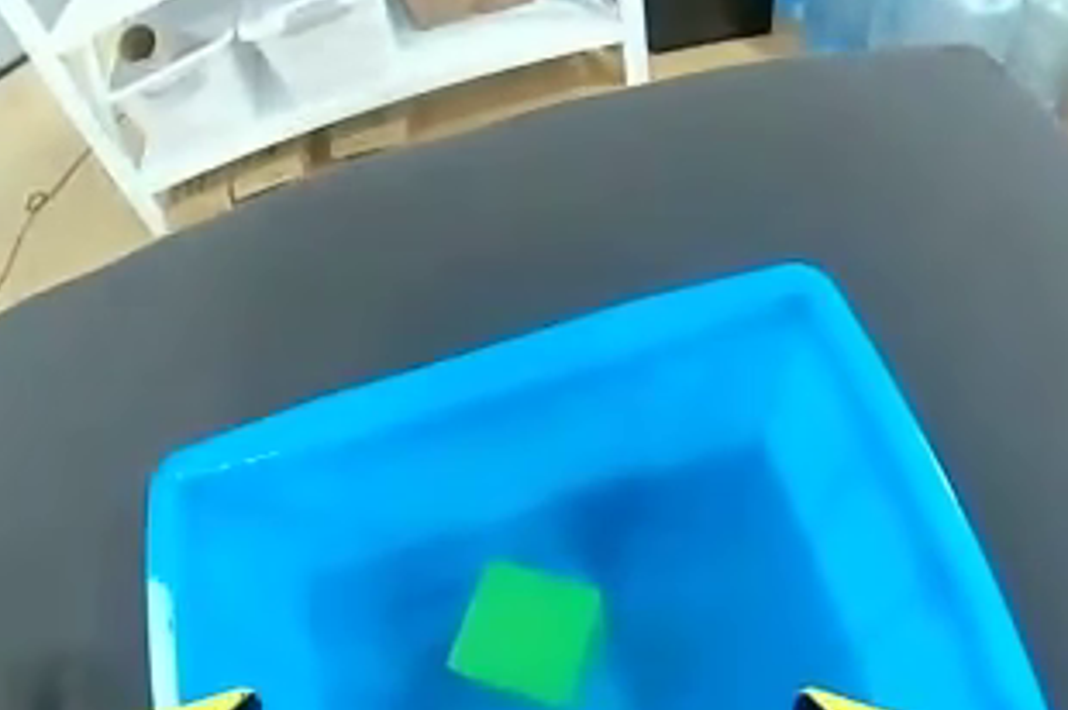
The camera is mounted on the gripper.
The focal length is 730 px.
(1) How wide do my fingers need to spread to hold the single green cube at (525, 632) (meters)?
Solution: 0.032 meters
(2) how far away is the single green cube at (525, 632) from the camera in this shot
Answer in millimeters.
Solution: 167 millimeters
